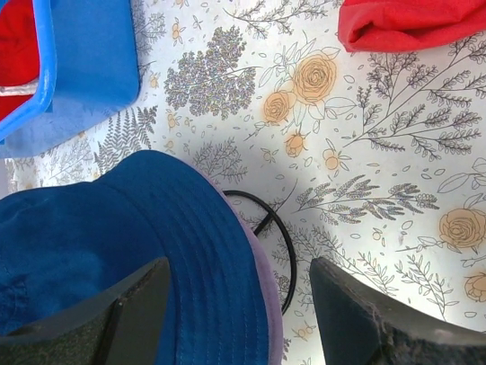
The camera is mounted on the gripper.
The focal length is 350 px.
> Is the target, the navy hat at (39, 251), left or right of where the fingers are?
Left.
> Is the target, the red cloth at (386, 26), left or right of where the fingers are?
Right.
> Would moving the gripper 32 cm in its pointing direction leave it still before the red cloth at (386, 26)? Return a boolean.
False
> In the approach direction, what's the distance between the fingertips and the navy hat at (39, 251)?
Around 0.02 m.
